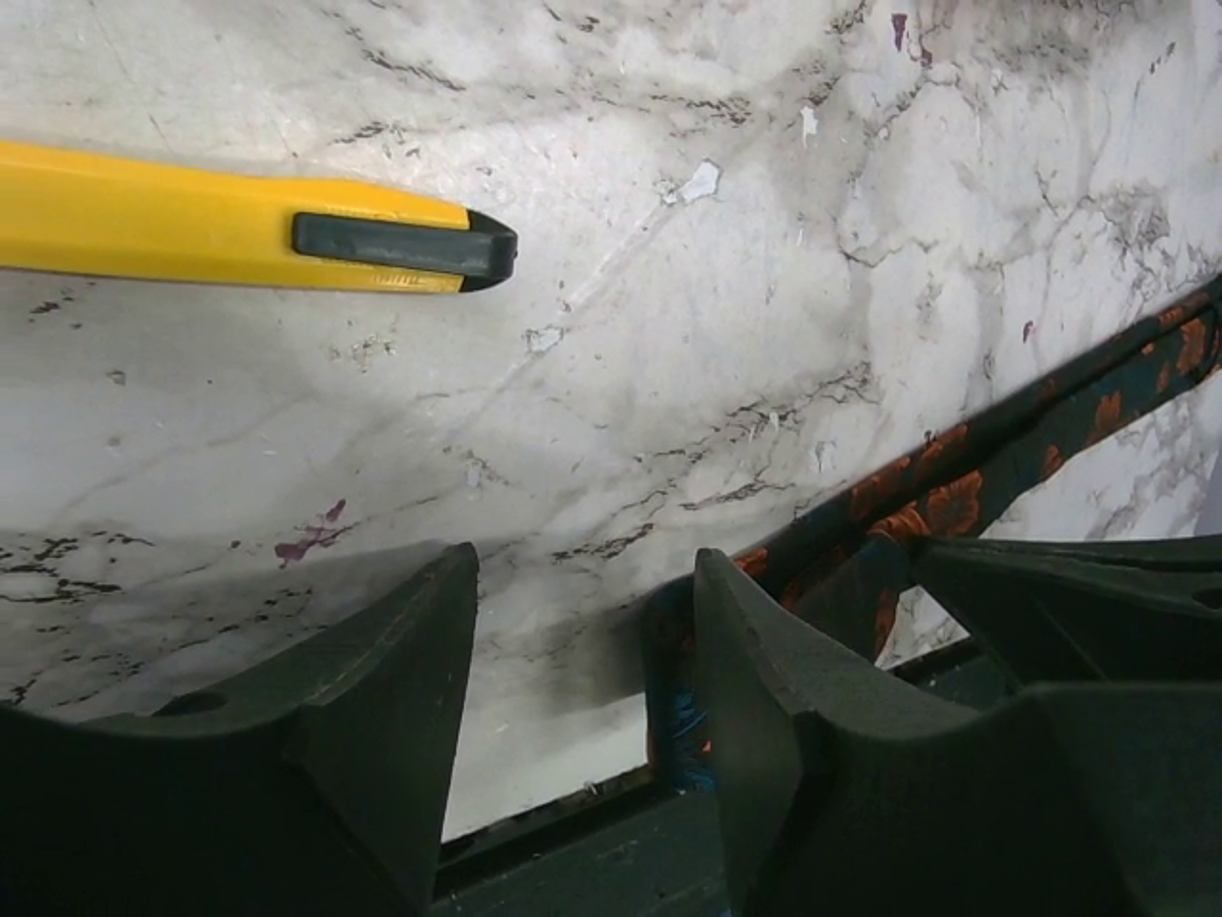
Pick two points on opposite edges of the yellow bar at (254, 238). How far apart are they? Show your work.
Actual span: about 1.5 cm
Edge pixels: (250, 285), (260, 176)
Apparent span = sqrt((260 - 250)^2 + (285 - 176)^2) = 109 px
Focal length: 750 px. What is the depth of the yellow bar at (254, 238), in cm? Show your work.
Distance = focal length * actual span / apparent span = 750 * 1.5 / 109 = 10.3 cm
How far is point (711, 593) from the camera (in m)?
0.118
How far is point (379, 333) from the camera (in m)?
0.129
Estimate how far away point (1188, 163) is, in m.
0.389
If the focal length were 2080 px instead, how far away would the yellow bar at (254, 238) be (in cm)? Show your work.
Distance = focal length * actual span / apparent span = 2080 * 1.5 / 109 = 28.6 cm
